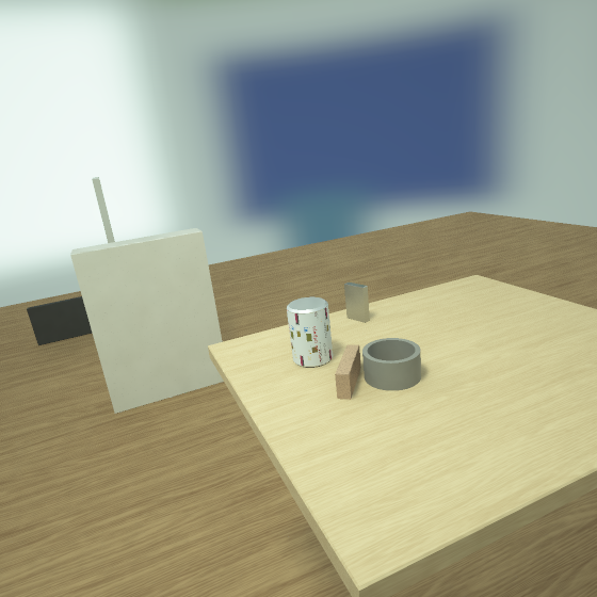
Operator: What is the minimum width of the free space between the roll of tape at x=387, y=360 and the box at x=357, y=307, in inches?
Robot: 7.5
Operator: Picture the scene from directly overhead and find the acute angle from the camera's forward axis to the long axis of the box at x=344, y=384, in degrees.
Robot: 18
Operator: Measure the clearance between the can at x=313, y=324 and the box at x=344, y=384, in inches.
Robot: 1.5
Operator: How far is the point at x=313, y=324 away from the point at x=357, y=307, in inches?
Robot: 8.8
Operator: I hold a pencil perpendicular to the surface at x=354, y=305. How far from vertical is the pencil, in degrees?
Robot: 90
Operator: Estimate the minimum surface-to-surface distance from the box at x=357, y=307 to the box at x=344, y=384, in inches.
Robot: 7.8
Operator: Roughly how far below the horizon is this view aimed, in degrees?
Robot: 19
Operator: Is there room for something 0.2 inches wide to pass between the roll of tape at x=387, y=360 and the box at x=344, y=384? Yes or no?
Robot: yes
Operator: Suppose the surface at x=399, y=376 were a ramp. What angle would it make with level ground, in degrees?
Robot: 90
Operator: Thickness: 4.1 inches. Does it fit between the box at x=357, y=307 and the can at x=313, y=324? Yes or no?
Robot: yes
